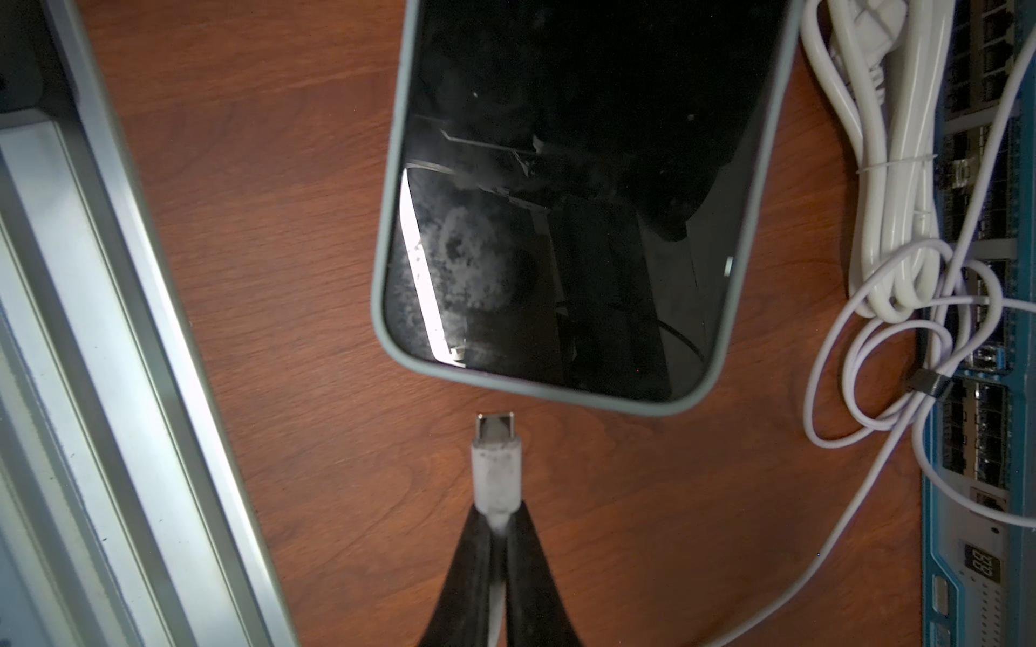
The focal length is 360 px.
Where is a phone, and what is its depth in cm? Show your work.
Location: (584, 124)
Opposite edges: (388, 166), (757, 212)
Size in pixels = sqrt((757 - 388)**2 + (212 - 166)**2) = 372 px
True size ~ 7.5 cm
Distance from the camera = focal length * true size / size in pixels = 360 * 7.5 / 372 = 7.3 cm
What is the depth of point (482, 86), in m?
0.073
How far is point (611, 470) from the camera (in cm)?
20.1
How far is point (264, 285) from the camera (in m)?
0.160
